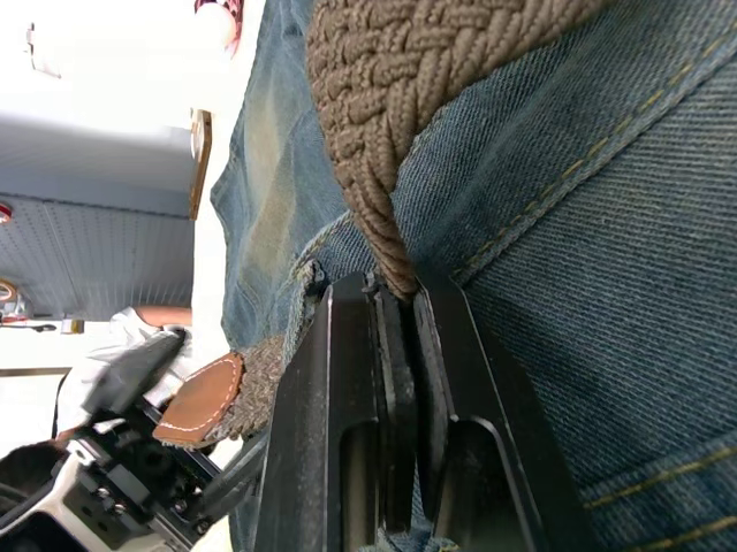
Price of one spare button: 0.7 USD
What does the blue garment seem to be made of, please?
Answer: Denim
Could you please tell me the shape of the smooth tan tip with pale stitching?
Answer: A tab with a rounded end
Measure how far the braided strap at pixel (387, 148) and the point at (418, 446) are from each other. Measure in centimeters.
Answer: The segment joining the braided strap at pixel (387, 148) and the point at (418, 446) has a length of 4.5 centimetres.
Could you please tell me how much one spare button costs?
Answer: 0.7 USD
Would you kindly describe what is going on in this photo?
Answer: A black gripper is holding a brown woven belt against a blue garment. Another mechanical gripper appears near the tip of the belt, on the left. A pale surface, a grey pegboard-like panel and part of a person can be seen in the background.
